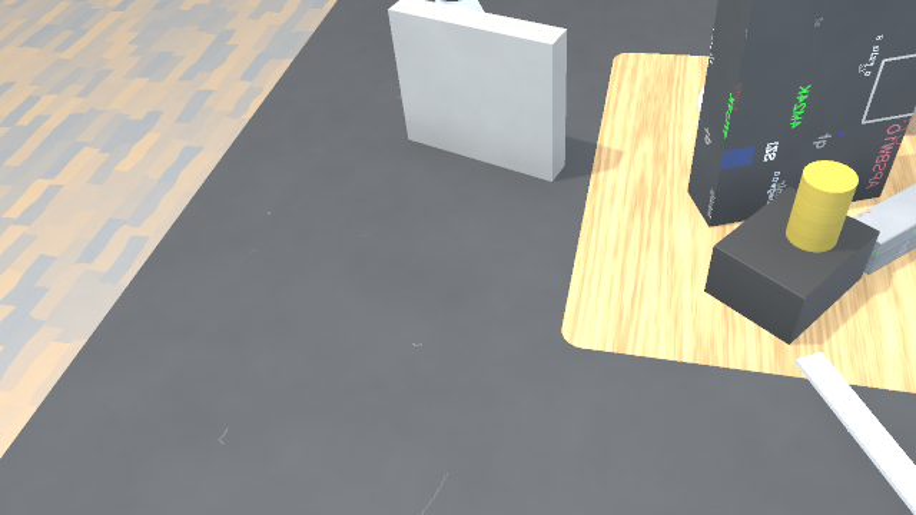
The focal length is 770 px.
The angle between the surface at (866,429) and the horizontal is 0 degrees.
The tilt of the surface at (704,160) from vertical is 0 degrees.
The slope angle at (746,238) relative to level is 0 degrees.
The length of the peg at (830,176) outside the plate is 46 millimeters.
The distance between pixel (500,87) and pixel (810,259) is 240 millimeters.
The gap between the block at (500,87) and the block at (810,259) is 150 millimeters.
